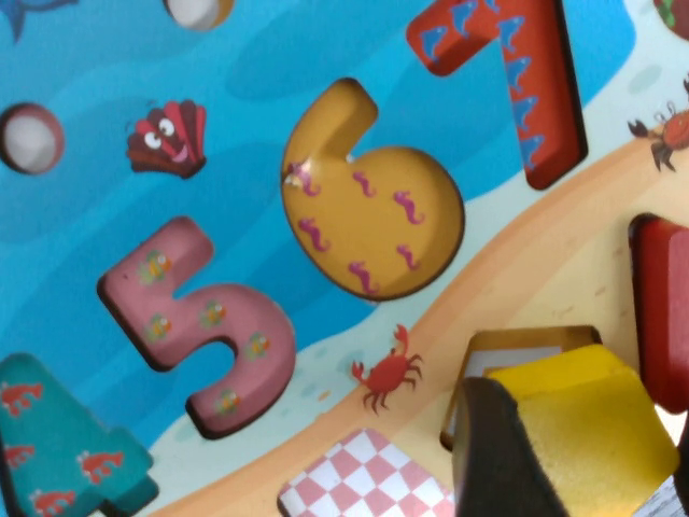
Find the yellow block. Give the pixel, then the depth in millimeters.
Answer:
(588, 425), 111 millimetres
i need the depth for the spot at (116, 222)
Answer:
~118 millimetres
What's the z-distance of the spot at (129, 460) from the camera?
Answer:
~128 millimetres
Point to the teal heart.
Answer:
Not in this picture
